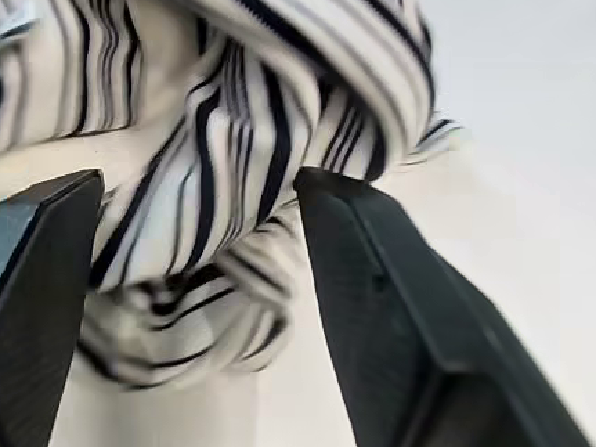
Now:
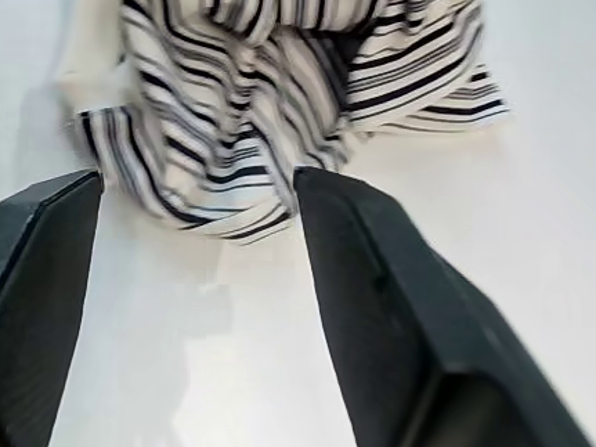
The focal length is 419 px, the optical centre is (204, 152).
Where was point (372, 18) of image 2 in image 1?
moved
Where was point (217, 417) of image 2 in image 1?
out of view
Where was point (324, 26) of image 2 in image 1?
moved
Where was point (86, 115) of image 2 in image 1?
moved
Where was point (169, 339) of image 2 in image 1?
out of view
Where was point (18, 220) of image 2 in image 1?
on the gripper
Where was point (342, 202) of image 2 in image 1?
on the gripper
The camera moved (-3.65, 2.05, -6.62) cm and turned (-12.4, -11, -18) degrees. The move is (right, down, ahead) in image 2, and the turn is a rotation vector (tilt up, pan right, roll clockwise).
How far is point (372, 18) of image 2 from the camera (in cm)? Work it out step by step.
In image 1: it moved, so can't triangulate
Estimated depth ≈ 15.3 cm
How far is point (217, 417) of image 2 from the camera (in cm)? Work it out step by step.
In image 1: out of view, so can't triangulate
Estimated depth ≈ 14.0 cm
